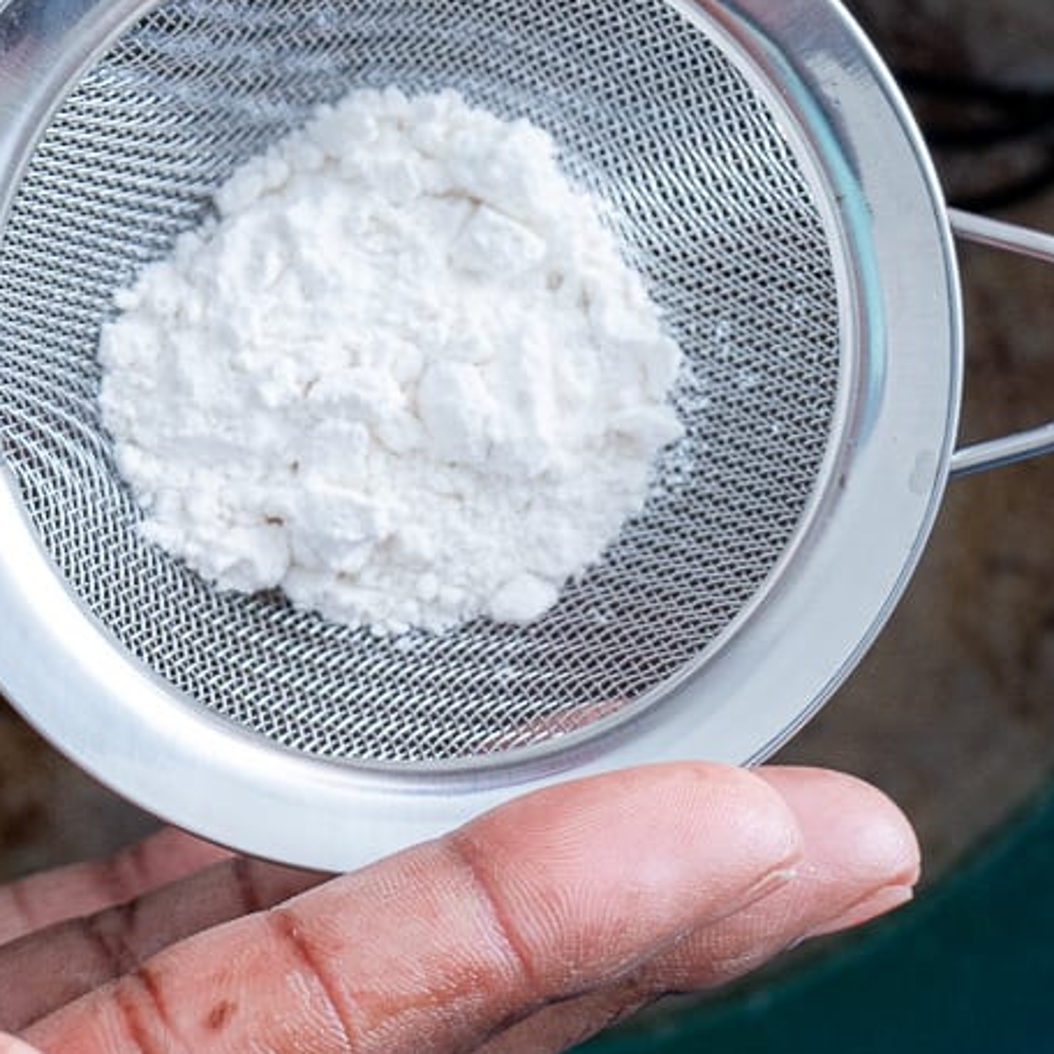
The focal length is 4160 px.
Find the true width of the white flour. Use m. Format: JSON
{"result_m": 0.039}
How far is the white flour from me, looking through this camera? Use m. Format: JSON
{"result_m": 0.281}
